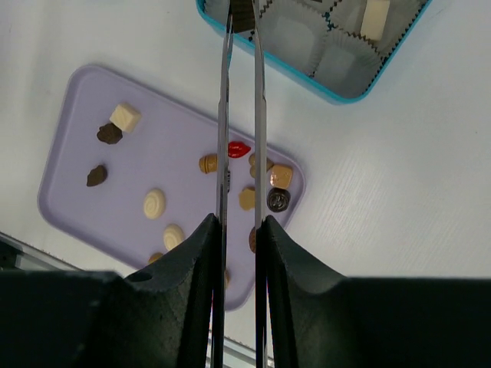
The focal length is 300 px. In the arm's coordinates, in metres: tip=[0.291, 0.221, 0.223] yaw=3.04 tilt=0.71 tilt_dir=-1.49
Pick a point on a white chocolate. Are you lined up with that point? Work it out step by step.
White chocolate: pixel (154, 205)
Going straight down, the gripper lands at: (271, 169)
Offset right in the picture ≈ -0.142 m
Offset up in the picture ≈ -0.047 m
Picture right, in the arm's axes = (cos(yaw), sin(yaw)) = (cos(3.04), sin(3.04)) = (-0.995, 0.101)
Picture up, in the arm's axes = (-sin(yaw), cos(yaw)) = (-0.101, -0.995)
Move = offset right × picture right + offset up × picture up = -0.142 × (-0.995, 0.101) + (-0.047) × (-0.101, -0.995) = (0.146, 0.032) m
Goal = tip + move = (0.291, 0.221) + (0.146, 0.032) = (0.437, 0.253) m
Distance to move = √(0.146² + 0.032²) = 0.149 m
Lined up (within 0.02 m)? 0.149 ≥ 0.02, so no
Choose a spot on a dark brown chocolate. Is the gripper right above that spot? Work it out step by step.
Dark brown chocolate: pixel (97, 175)
Going straight down, the gripper lands at: (271, 169)
Offset right in the picture ≈ -0.214 m
Offset up in the picture ≈ -0.012 m
Picture right, in the arm's axes = (cos(yaw), sin(yaw)) = (cos(3.04), sin(3.04)) = (-0.995, 0.101)
Picture up, in the arm's axes = (-sin(yaw), cos(yaw)) = (-0.101, -0.995)
Move = offset right × picture right + offset up × picture up = -0.214 × (-0.995, 0.101) + (-0.012) × (-0.101, -0.995) = (0.214, -0.010) m
Goal = tip + move = (0.291, 0.221) + (0.214, -0.010) = (0.505, 0.211) m
Distance to move = √(0.214² + (-0.010)²) = 0.214 m
Lined up (within 0.02 m)? 0.214 ≥ 0.02, so no
